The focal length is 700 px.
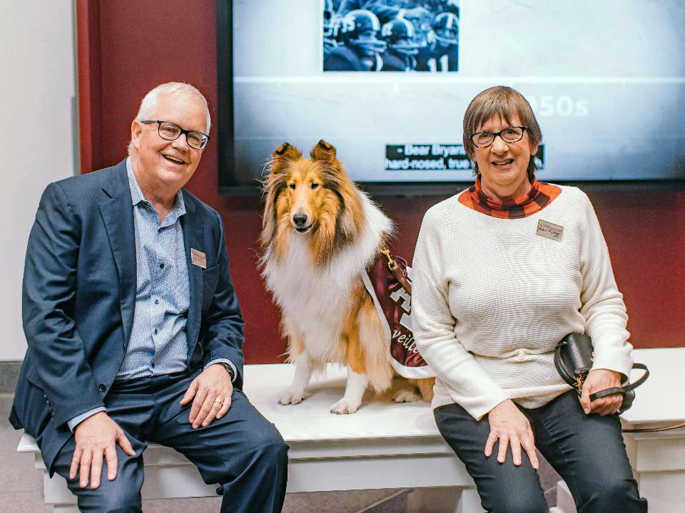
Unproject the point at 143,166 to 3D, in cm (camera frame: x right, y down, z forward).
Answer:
(-50, -23, 176)

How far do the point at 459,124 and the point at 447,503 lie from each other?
140 cm

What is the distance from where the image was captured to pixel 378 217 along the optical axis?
7.09ft

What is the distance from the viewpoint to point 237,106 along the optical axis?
8.55ft

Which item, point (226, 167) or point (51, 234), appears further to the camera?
point (226, 167)

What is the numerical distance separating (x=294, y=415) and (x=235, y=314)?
0.35 metres

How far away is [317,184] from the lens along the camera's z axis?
2.04m

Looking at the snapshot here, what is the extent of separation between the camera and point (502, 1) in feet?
8.66

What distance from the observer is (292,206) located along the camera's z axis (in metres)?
2.03

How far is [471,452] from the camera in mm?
1654

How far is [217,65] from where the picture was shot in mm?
2606

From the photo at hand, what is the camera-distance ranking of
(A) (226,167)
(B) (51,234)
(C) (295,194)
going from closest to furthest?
(B) (51,234), (C) (295,194), (A) (226,167)

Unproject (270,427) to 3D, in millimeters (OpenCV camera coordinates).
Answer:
(-181, 427, 1738)

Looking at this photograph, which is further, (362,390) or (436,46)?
(436,46)

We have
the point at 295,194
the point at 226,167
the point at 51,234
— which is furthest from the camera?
the point at 226,167

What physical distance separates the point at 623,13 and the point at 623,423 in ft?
5.45

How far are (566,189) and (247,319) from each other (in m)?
1.52

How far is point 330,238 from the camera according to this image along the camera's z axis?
2.06 metres

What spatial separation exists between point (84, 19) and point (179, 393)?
150 centimetres

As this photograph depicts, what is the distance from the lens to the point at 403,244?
2889 mm

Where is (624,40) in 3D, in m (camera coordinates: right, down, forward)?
(1.11, -0.85, 2.74)

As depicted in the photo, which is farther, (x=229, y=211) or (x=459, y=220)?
(x=229, y=211)

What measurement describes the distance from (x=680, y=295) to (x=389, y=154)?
1.46m
